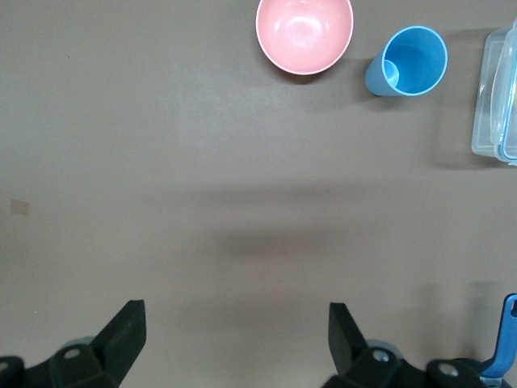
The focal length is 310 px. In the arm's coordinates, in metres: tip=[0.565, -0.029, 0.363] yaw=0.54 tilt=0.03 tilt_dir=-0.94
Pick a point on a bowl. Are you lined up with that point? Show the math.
Bowl: pixel (304, 35)
Where the gripper would land: (251, 198)
Gap right in the picture ≈ 0.084 m
Gap up in the picture ≈ 0.251 m
Picture right, in the arm's axes = (cos(yaw), sin(yaw)) = (cos(0.54), sin(0.54)) = (0.858, 0.514)
Picture up, in the arm's axes = (-sin(yaw), cos(yaw)) = (-0.514, 0.858)
Move = gap right × picture right + gap up × picture up = 0.084 × (0.858, 0.514) + 0.251 × (-0.514, 0.858) = (-0.057, 0.259) m
Goal = tip + move = (0.565, -0.029) + (-0.057, 0.259) = (0.508, 0.230) m
Distance to move = √((-0.057)² + 0.259²) = 0.265 m
Lined up (within 0.02 m)? 0.265 ≥ 0.02, so no
